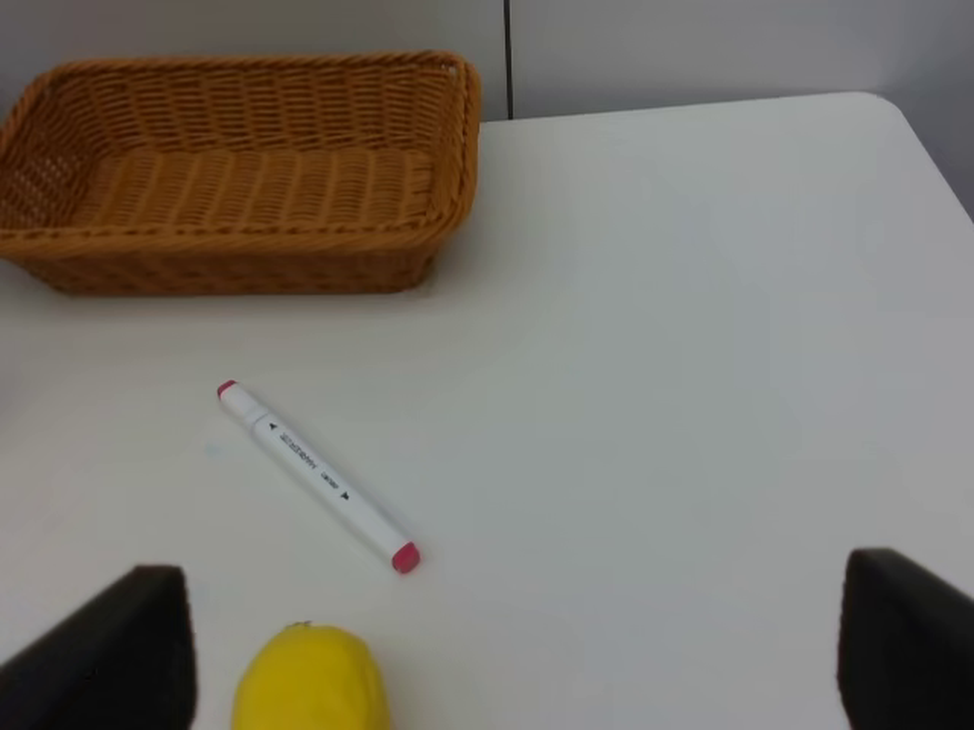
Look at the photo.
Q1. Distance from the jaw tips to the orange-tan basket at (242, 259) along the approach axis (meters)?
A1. 0.386 m

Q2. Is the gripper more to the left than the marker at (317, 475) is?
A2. nope

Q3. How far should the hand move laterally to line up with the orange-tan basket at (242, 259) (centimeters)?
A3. left 13.4 cm

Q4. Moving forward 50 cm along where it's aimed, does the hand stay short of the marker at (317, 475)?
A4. nope

